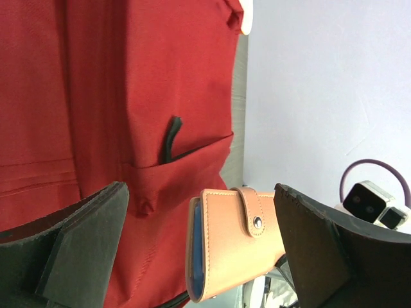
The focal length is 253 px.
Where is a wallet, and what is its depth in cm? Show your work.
Pixel: (231, 243)
Opposite edges: (231, 189), (236, 286)
Size in the image = √((236 - 231)² + (286 - 189)²) = 97 px
True size ≈ 7.5 cm
Depth = focal length × true size / size in the image = 253 × 7.5 / 97 = 19.6 cm
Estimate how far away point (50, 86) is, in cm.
16.9
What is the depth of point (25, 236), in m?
0.067
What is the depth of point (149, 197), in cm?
18.2
